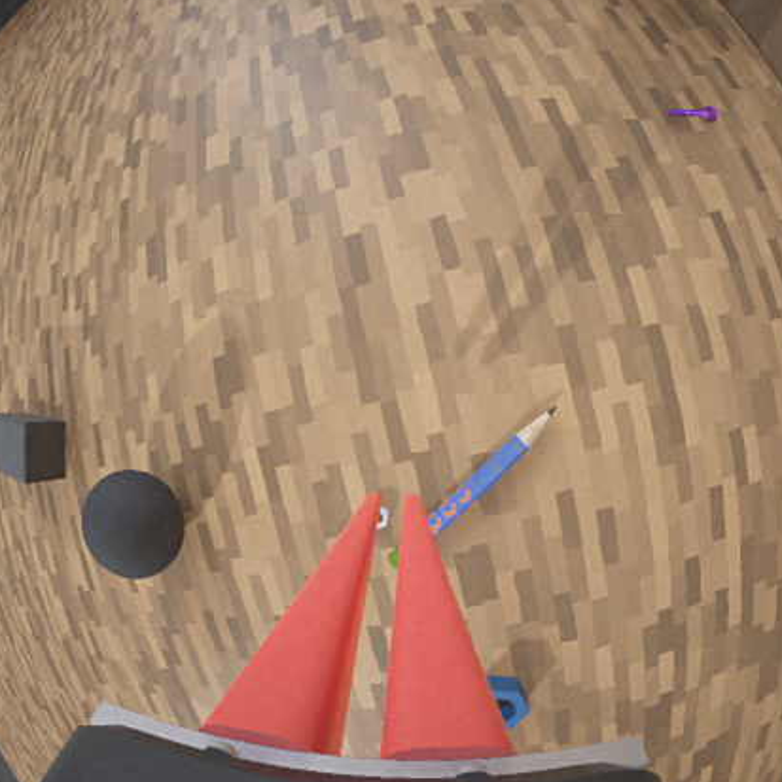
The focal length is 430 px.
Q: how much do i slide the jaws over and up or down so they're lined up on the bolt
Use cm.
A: right: 16.5 centimetres; up: 18.8 centimetres
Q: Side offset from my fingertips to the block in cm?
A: left: 23.4 centimetres
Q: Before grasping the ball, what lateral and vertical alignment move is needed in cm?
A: left: 11.8 centimetres; down: 2.0 centimetres
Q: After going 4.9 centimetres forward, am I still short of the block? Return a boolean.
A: false
